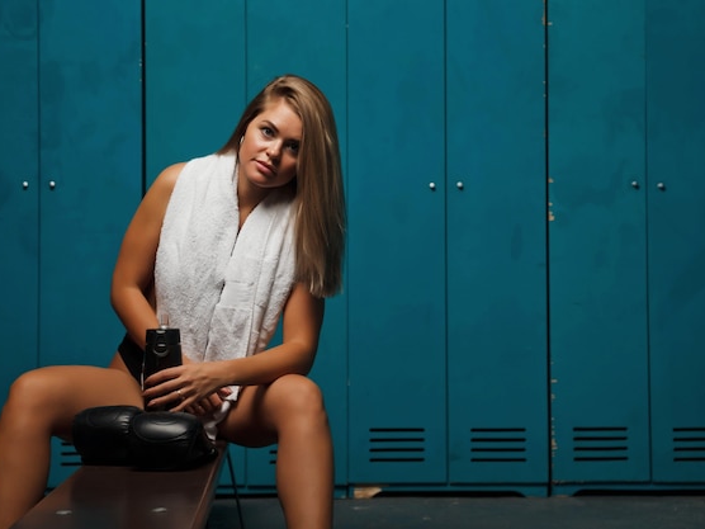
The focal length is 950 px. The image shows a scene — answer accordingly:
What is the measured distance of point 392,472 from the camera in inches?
119

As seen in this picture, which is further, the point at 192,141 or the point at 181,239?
the point at 192,141

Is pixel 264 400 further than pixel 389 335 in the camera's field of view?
No

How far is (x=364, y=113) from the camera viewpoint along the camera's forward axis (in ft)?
10.0

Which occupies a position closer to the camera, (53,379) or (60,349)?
(53,379)

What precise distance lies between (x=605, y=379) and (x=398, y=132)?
3.40ft

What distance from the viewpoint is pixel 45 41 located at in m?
3.00

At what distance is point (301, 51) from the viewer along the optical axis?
3.05m

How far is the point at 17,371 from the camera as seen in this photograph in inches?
117

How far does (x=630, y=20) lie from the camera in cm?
311

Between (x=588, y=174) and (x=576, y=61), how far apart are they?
0.37 m

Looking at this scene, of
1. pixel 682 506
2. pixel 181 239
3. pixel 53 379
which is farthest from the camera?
pixel 682 506

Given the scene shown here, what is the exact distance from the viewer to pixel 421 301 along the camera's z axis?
10.0 ft

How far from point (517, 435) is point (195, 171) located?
159 cm

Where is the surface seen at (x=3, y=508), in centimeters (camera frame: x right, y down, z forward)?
(-51, 36, 139)

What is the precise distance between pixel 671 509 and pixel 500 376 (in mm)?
639

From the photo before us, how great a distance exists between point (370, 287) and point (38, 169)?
3.66 ft

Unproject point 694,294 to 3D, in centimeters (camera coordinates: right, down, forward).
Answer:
(110, 10, 310)

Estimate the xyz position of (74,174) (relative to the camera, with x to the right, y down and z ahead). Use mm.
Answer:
(-879, -284, 3000)

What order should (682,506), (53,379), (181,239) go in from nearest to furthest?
1. (53,379)
2. (181,239)
3. (682,506)

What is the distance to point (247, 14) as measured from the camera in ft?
9.99

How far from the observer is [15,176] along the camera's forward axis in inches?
118

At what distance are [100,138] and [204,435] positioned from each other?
1.74m
